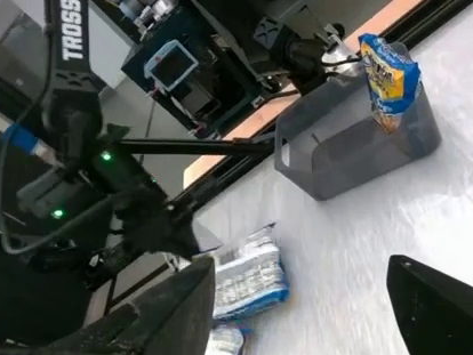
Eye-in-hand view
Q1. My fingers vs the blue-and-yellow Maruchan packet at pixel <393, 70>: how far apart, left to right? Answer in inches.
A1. 4.9 in right

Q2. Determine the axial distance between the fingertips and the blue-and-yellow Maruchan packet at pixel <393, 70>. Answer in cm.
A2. 31.7 cm

